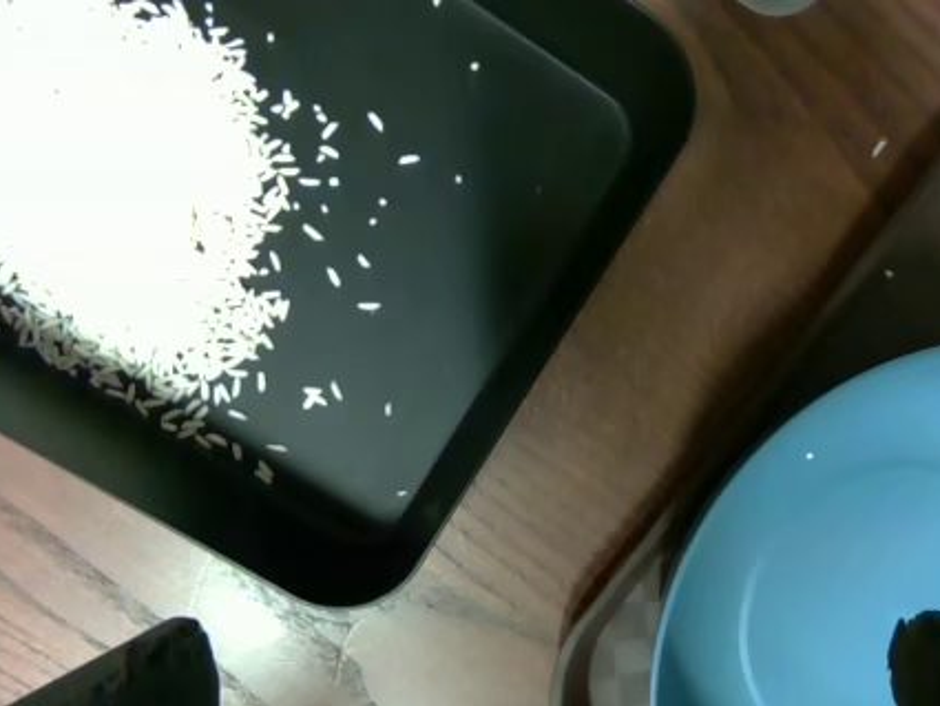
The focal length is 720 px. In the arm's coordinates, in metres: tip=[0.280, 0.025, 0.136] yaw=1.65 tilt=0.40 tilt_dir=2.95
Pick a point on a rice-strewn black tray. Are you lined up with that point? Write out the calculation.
Rice-strewn black tray: pixel (556, 125)
Going straight down, the gripper lands at: (497, 470)
Error right in the image ≈ 0.017 m
Error up in the image ≈ 0.112 m
Image right, in the arm's axes = (cos(yaw), sin(yaw)) = (cos(1.65), sin(1.65)) = (-0.079, 0.997)
Image up, in the arm's axes = (-sin(yaw), cos(yaw)) = (-0.997, -0.079)
Move = error right × image right + error up × image up = 0.017 × (-0.079, 0.997) + 0.112 × (-0.997, -0.079) = (-0.113, 0.008) m
Goal = tip + move = (0.280, 0.025) + (-0.113, 0.008) = (0.167, 0.033) m
Length of the move = √((-0.113)² + 0.008²) = 0.113 m
Lined up (within 0.02 m)? 0.113 ≥ 0.02, so no
